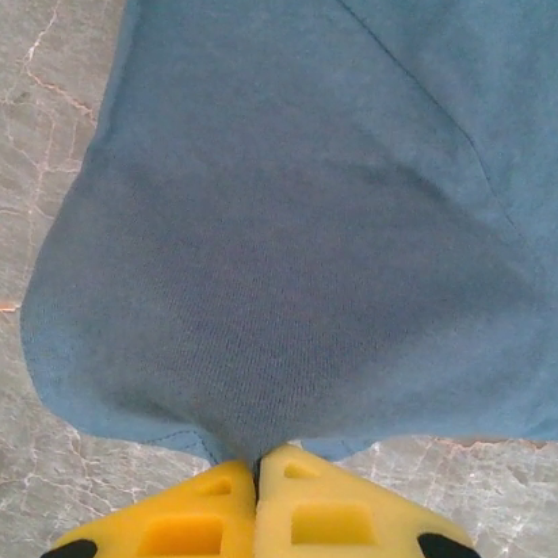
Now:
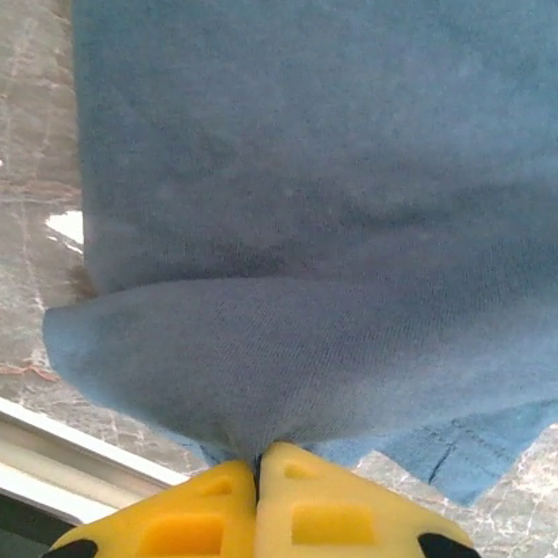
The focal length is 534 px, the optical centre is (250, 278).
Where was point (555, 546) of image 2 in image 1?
out of view
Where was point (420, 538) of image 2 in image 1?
on the gripper
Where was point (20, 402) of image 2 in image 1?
out of view
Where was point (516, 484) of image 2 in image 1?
out of view
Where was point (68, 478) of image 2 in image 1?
out of view
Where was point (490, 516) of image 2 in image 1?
out of view
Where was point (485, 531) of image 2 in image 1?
out of view
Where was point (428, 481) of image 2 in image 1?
out of view
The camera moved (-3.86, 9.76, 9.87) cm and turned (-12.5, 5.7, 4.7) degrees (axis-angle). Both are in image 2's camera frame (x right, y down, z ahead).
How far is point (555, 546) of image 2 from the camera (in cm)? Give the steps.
Match in image 1: out of view, so can't triangulate
Depth ≈ 18.3 cm
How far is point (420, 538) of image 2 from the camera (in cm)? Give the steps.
Match in image 1: it moves with the camera, so can't triangulate
Depth ≈ 6.3 cm
